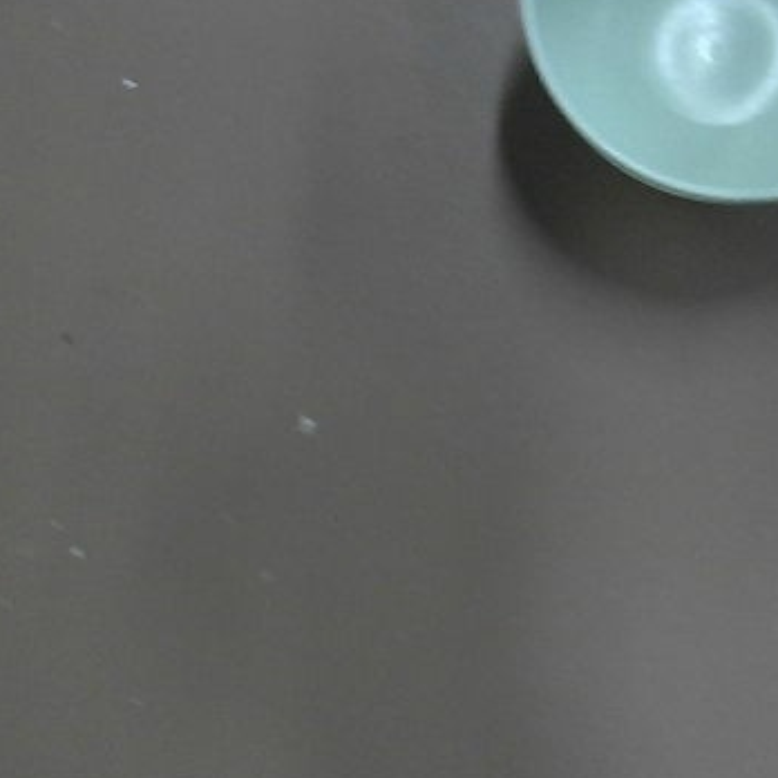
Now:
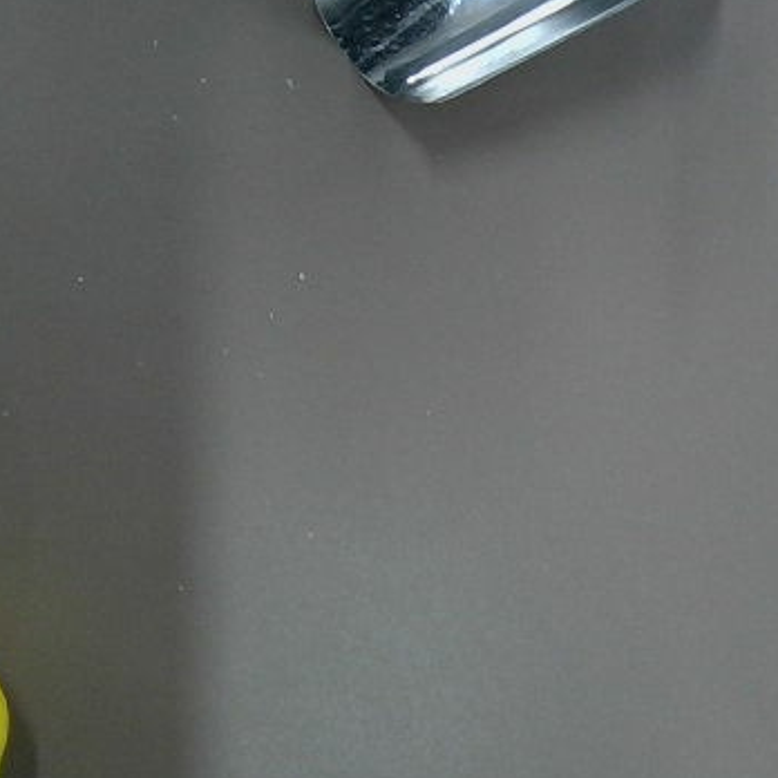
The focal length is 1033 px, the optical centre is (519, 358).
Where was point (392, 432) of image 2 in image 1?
out of view
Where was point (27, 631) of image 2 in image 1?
out of view
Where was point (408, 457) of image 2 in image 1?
out of view
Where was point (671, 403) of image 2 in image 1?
out of view
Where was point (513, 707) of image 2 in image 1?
out of view
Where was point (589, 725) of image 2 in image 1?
out of view
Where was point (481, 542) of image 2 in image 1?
out of view
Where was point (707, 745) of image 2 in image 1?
out of view
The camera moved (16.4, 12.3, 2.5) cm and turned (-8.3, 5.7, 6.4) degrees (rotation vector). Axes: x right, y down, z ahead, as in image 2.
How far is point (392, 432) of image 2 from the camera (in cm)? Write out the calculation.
In image 1: out of view, so can't triangulate
Depth ≈ 35.1 cm
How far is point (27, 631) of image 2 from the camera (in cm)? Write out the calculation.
In image 1: out of view, so can't triangulate
Depth ≈ 34.4 cm
